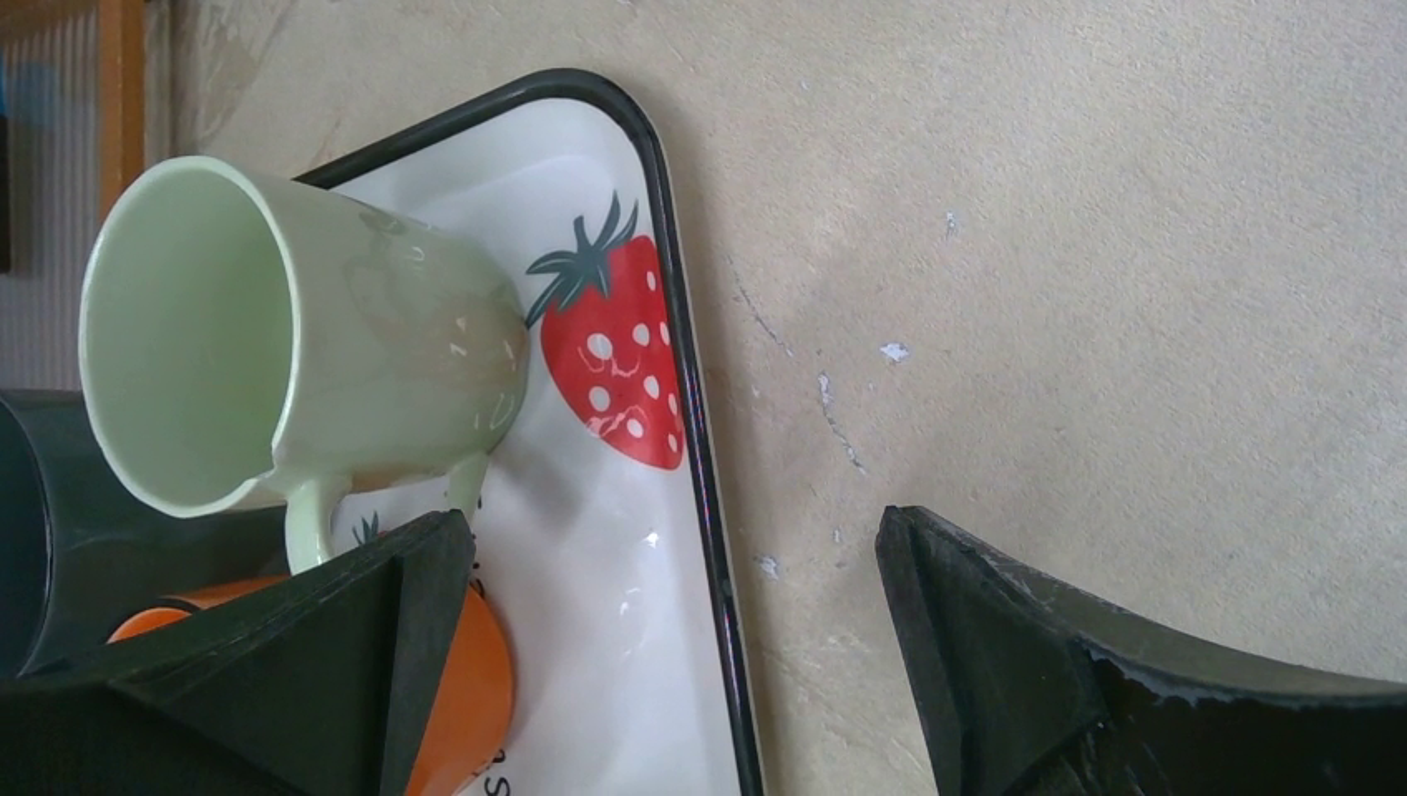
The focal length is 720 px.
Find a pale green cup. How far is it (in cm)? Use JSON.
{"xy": [306, 332], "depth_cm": 15.5}
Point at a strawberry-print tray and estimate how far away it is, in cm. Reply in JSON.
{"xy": [530, 169], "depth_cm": 23.5}
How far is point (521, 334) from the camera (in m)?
0.233
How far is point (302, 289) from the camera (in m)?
0.155
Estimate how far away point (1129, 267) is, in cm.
17.1
